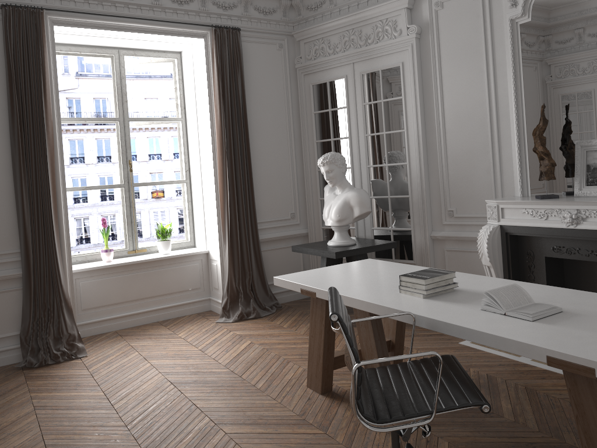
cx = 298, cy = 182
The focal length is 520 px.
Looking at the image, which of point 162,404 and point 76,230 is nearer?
point 162,404

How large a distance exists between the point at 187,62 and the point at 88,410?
3863 mm

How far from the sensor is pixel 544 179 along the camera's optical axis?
4034mm

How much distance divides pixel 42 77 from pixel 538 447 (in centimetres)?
464

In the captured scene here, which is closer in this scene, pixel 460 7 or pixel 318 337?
pixel 318 337

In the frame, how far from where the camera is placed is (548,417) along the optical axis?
2.90 m

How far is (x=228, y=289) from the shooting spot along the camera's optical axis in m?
5.44

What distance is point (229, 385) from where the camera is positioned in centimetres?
369

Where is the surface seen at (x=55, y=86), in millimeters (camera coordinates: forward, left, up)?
(4750, 2238, 880)

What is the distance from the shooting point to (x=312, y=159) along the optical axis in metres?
6.03

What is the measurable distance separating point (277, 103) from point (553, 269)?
3.39 m

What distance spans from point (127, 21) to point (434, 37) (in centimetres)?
300

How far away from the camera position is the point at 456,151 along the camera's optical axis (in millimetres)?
4904

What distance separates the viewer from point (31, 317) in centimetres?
449

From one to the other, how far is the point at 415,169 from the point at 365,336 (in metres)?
2.15

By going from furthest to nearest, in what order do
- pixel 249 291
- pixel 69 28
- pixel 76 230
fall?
pixel 76 230 > pixel 249 291 > pixel 69 28

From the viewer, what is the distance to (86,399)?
142 inches

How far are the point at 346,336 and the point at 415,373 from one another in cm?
55

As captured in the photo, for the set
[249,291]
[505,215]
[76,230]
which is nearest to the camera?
[505,215]

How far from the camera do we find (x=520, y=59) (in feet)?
14.4

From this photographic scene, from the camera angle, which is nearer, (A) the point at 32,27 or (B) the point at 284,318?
(A) the point at 32,27

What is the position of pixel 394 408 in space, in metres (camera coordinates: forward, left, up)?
(2.04, -0.38, -0.89)

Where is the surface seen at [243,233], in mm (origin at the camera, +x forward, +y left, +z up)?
(5567, 589, -550)
